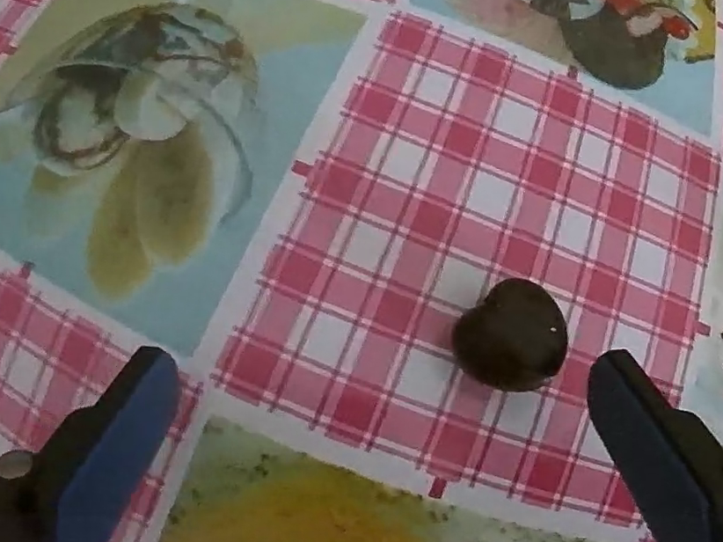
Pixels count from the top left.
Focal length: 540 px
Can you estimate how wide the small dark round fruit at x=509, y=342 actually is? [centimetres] Around 2.6cm
